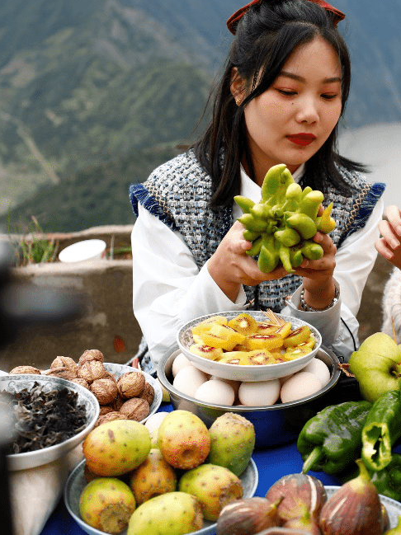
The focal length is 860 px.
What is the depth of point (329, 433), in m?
0.922
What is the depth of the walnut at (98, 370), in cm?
104.6
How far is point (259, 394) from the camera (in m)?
0.970
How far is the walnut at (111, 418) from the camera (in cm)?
97.5
